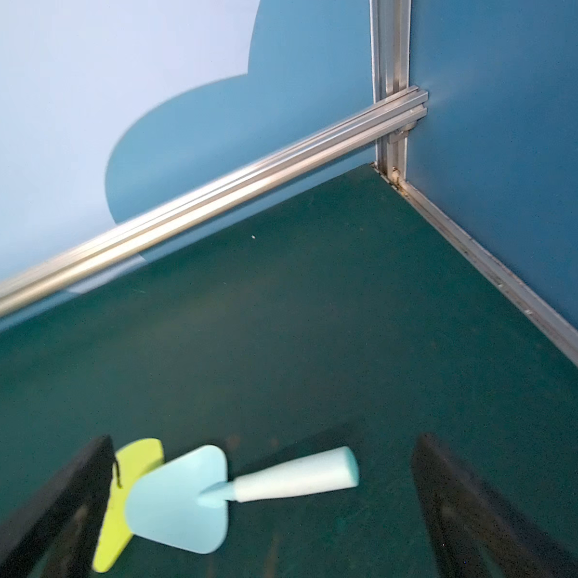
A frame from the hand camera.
From the tips of the fingers, how far is it to the pale blue trowel near 177,500? Answer in m.

0.248

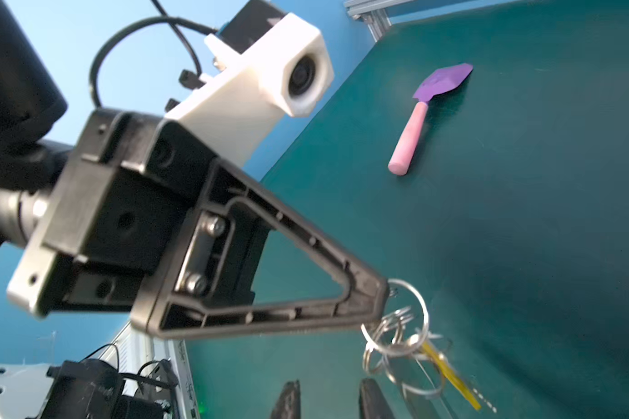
From the tips of the fingers, how far is it to the pink handle near 401,158? Answer in m.

0.337

